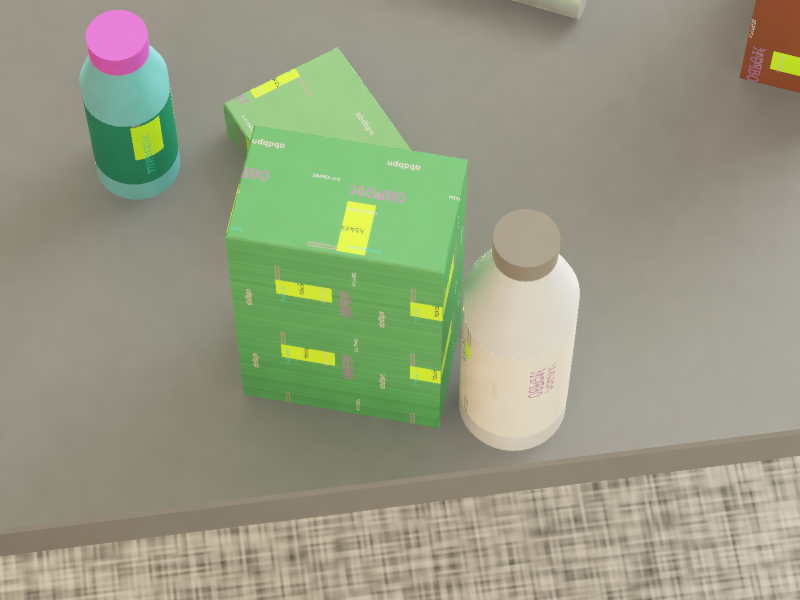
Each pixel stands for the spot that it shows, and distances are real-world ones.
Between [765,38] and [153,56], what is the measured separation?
321 millimetres

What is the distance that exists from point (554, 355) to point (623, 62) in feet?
0.819

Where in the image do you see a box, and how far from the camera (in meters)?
(347,274), 1.131 meters

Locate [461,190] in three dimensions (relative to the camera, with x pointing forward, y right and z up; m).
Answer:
(1.136, 0.028, 0.049)

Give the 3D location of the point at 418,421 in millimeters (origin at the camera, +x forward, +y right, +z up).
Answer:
(1247, 9, -60)

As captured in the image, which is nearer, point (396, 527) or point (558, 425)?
point (558, 425)

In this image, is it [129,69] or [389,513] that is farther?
[389,513]

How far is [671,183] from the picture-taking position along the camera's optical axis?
1.320m

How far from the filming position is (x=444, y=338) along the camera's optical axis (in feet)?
3.885

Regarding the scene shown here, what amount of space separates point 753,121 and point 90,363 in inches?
14.71

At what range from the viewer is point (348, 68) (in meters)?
1.320

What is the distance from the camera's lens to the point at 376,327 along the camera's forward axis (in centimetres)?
117.0

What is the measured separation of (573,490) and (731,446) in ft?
2.376

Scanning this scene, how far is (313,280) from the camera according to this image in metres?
1.142

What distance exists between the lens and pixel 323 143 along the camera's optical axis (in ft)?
3.760

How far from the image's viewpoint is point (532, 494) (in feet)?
6.464

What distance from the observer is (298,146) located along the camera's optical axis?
114.5cm
